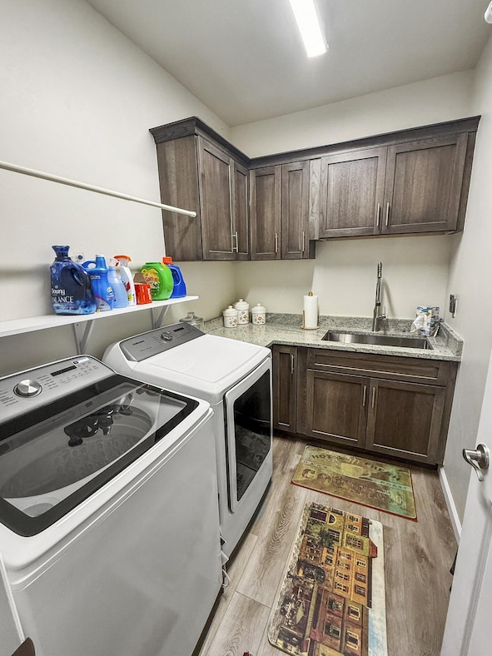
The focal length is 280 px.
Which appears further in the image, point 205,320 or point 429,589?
point 205,320

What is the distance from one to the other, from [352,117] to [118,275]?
2225 mm

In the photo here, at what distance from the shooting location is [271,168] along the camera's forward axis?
2.33m

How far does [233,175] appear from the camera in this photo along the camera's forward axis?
219 cm

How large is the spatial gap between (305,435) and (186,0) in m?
2.81

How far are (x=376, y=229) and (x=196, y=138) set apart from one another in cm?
139

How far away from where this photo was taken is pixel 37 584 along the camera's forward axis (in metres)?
0.54

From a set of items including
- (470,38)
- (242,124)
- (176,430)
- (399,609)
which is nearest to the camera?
(176,430)

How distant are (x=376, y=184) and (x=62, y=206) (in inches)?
78.9

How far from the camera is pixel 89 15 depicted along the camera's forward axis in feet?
4.76

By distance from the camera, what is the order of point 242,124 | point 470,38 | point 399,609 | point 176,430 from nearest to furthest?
1. point 176,430
2. point 399,609
3. point 470,38
4. point 242,124

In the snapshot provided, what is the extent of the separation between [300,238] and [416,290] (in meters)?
1.04

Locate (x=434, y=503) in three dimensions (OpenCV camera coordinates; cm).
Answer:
(119, 110, 174)

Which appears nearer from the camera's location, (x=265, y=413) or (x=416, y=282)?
(x=265, y=413)

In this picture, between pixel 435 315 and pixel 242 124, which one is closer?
pixel 435 315

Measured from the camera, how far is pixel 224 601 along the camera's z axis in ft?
4.18

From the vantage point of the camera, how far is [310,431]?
7.50 ft

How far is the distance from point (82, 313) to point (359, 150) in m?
2.13

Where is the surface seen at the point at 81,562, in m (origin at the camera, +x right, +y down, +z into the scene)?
(-0.36, 0.52, 0.62)

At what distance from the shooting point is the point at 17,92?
120 cm

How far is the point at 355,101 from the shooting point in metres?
2.24

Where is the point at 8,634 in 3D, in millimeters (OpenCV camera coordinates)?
(-337, 437, 402)

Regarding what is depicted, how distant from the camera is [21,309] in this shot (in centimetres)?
125
